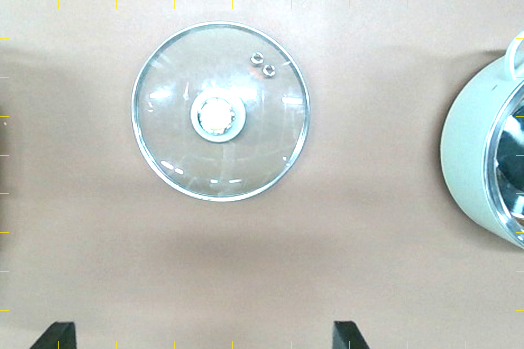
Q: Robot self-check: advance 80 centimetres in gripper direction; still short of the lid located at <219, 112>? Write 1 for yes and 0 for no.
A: 0
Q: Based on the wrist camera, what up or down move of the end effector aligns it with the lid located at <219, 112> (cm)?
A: up by 9.6
